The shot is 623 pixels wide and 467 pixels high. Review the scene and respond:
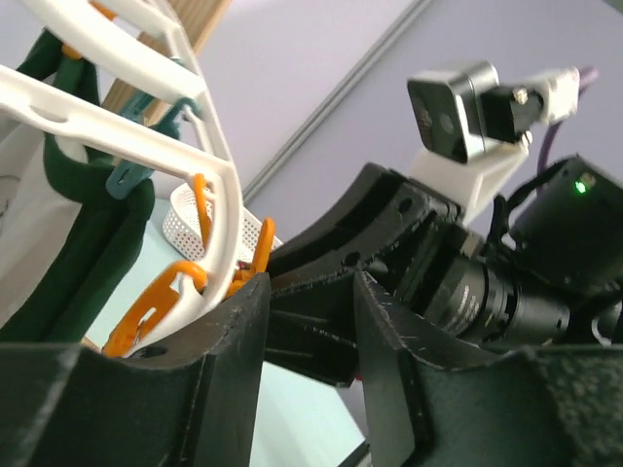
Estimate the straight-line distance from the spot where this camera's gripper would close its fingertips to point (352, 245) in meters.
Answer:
0.04

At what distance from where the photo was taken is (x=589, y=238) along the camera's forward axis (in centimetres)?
20.0

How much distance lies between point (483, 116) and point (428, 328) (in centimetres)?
12.7

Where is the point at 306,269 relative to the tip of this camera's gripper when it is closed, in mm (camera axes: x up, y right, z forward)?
(6, 2, 29)

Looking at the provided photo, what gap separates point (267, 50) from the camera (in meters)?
0.77

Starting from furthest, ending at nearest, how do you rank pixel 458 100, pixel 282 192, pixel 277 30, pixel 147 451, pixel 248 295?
1. pixel 282 192
2. pixel 277 30
3. pixel 458 100
4. pixel 248 295
5. pixel 147 451

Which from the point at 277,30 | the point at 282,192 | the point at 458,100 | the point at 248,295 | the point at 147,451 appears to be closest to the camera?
the point at 147,451

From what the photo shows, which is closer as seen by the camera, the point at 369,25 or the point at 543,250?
the point at 543,250

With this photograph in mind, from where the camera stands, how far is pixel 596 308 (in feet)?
0.70

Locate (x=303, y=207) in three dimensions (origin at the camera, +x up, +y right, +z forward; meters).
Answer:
(0.096, -0.009, 1.002)

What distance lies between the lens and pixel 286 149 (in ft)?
3.33

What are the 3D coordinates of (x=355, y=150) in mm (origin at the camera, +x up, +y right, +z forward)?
(232, 121, 939)

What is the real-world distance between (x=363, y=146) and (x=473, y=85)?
2.570 ft

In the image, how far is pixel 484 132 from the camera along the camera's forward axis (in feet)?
0.58

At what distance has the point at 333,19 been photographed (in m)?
0.80

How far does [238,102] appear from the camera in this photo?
2.706 ft

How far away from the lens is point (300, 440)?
702 millimetres

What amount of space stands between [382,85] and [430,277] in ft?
2.79

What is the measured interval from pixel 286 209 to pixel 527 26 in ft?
2.25

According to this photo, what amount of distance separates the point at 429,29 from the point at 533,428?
40.66 inches

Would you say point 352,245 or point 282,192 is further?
point 282,192

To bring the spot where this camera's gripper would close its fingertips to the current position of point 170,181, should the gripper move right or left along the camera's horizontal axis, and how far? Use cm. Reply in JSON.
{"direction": "left", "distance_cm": 28.5}

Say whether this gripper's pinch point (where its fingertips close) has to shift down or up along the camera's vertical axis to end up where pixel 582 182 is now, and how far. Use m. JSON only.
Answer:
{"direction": "up", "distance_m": 0.051}

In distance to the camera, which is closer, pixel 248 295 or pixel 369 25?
pixel 248 295

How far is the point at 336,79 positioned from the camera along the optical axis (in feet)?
3.05

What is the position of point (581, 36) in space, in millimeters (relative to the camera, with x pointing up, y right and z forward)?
(422, 557, 747)

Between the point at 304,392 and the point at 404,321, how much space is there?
76.8cm
